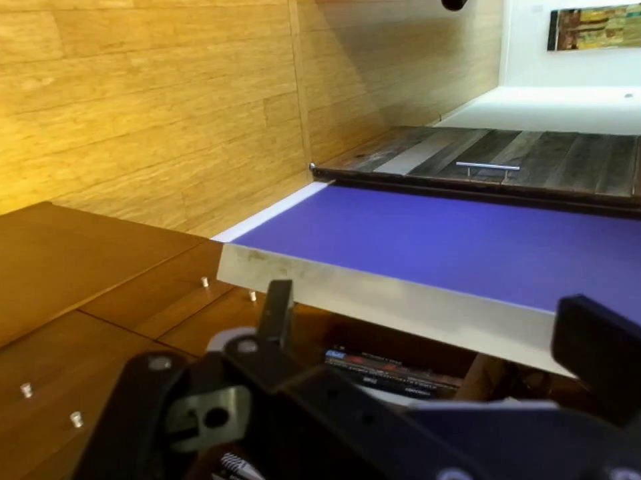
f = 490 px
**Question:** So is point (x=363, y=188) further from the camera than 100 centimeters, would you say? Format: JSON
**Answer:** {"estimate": true}

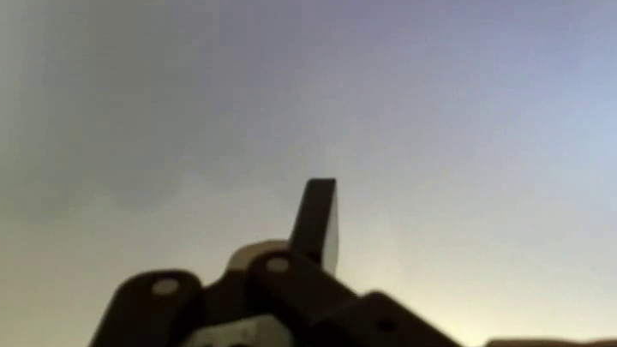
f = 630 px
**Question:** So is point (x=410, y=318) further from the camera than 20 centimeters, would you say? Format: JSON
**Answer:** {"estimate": false}

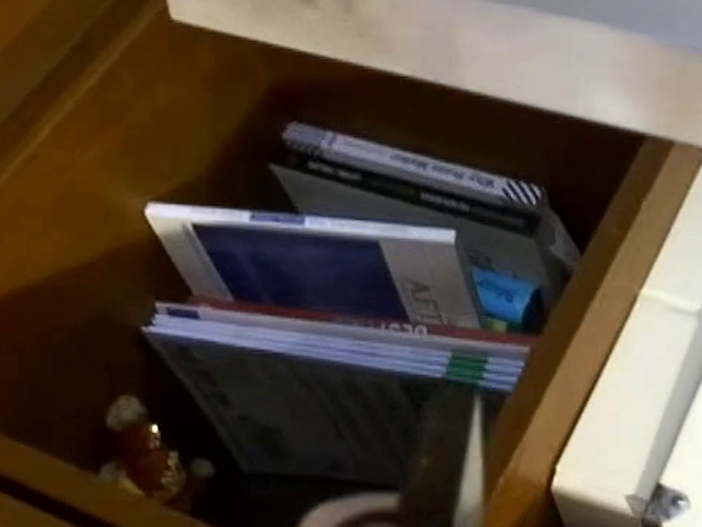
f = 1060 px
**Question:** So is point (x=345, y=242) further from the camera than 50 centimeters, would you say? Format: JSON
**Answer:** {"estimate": true}

